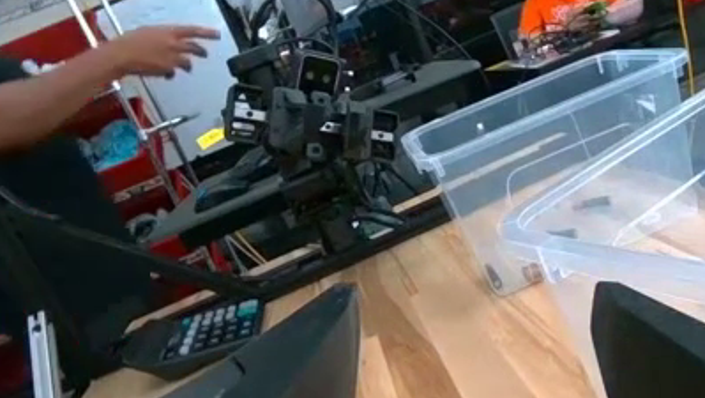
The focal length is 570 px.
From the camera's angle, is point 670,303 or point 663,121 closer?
point 670,303

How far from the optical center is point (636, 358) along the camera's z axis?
0.082 metres

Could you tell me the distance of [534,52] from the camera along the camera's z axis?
2.522m

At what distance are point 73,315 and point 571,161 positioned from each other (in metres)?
0.641

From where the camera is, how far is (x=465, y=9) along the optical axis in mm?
3645

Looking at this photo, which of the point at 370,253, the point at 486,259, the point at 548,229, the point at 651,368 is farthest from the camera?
the point at 370,253

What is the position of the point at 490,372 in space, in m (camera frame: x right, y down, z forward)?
(0.104, 0.130, 0.420)

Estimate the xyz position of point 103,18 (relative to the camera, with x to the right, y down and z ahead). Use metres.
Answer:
(-1.155, -0.847, 2.875)

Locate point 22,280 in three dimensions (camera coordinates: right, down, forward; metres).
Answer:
(-0.395, 0.099, 0.744)

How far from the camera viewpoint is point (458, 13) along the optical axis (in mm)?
3650

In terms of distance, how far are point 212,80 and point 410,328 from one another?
2783 mm

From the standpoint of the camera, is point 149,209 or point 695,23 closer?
point 149,209

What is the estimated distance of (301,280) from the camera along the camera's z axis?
77.6 centimetres

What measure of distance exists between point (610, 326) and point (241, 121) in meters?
0.533

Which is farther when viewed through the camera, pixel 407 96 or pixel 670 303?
pixel 407 96

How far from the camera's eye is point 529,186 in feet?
1.601

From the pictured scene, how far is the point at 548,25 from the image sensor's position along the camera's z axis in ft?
8.215

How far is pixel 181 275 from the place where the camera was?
770mm

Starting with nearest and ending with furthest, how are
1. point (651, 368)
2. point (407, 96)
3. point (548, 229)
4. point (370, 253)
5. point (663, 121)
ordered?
1. point (651, 368)
2. point (548, 229)
3. point (663, 121)
4. point (370, 253)
5. point (407, 96)

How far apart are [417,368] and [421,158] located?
0.585ft

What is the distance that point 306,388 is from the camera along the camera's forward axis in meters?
0.074

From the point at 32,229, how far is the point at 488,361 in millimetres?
593

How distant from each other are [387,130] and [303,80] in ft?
0.347
